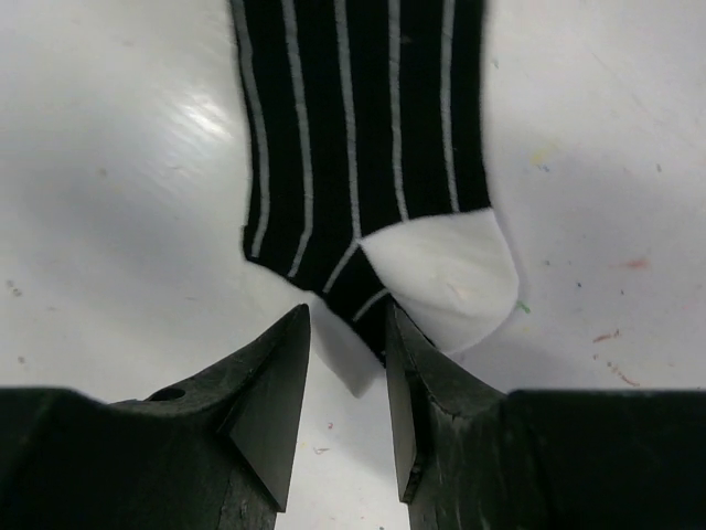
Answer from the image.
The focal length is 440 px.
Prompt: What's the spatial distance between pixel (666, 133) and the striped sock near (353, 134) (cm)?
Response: 9.5 centimetres

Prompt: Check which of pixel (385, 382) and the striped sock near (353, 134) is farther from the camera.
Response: pixel (385, 382)

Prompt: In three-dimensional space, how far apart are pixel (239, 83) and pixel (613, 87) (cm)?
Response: 12.0 centimetres

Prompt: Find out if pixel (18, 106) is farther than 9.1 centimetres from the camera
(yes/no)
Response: yes

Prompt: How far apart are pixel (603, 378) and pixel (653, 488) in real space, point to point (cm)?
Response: 14.3 centimetres

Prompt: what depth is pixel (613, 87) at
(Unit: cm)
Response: 12.6 centimetres

